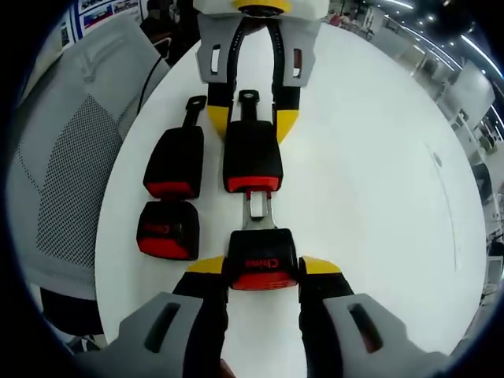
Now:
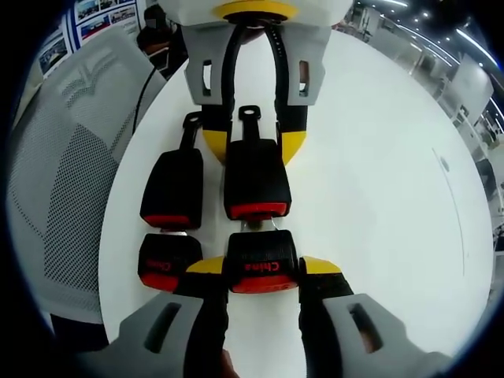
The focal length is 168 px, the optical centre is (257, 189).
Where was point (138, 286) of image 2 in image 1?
[135, 255]
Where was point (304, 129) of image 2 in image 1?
[297, 108]
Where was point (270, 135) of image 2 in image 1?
[266, 117]
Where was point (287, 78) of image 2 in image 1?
[283, 63]
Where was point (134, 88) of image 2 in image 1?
[139, 72]
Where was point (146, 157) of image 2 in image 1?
[149, 135]
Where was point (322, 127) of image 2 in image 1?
[317, 115]
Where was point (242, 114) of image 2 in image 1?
[241, 97]
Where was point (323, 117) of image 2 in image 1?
[319, 106]
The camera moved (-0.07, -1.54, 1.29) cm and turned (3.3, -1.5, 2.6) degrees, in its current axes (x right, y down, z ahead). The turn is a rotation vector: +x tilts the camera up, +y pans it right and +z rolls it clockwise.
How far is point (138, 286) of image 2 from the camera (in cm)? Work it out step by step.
Match in image 1: (135, 255)
Lens distortion: too large to triangulate
Depth ≈ 11.0 cm
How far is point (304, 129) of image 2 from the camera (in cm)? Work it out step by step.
Match in image 1: (297, 108)
Lens distortion: too large to triangulate
Depth ≈ 13.2 cm
